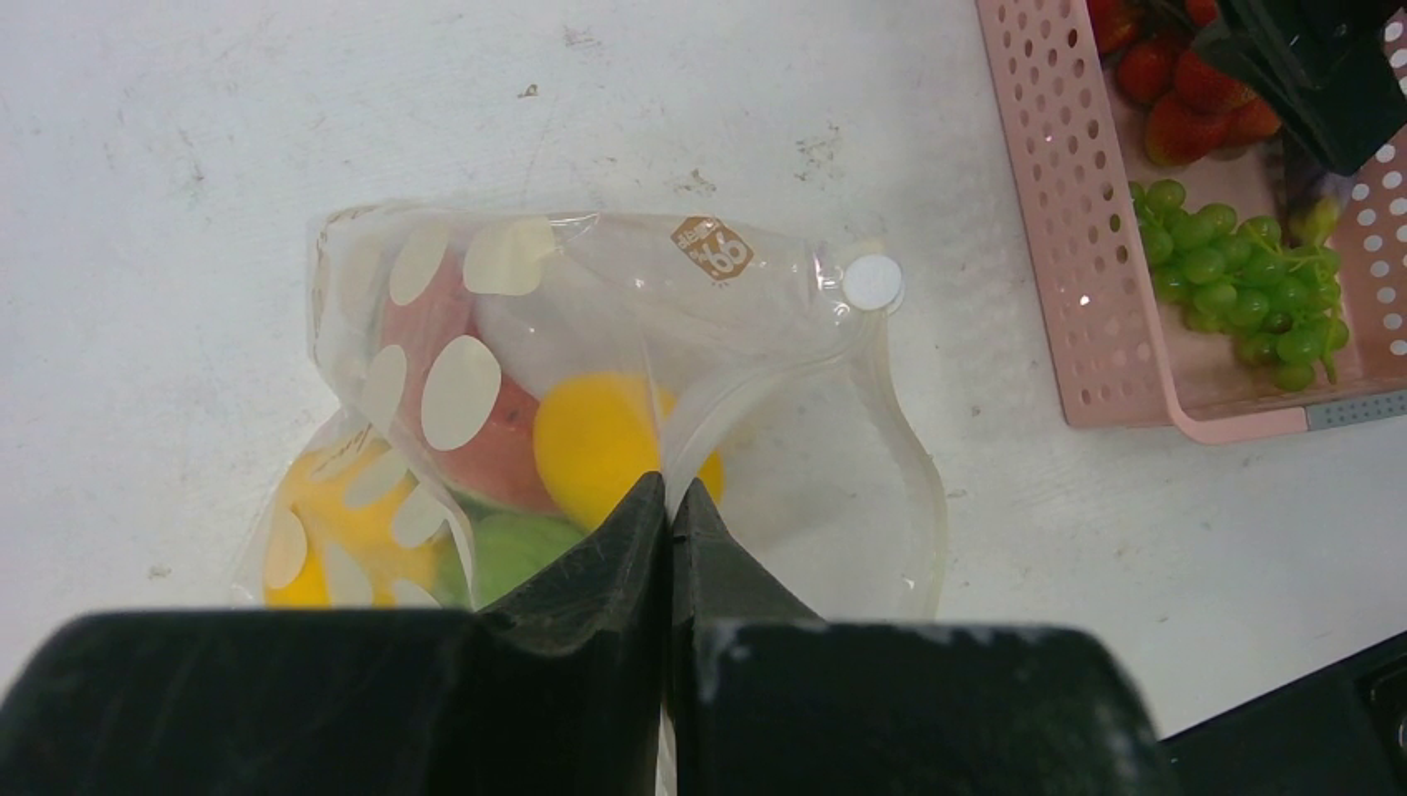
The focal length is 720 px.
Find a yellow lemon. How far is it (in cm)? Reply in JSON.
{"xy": [593, 427], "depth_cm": 18.0}
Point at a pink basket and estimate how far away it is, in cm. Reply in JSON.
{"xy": [1145, 373], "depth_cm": 31.0}
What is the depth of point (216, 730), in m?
0.030
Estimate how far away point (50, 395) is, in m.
0.316
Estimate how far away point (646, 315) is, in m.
0.185
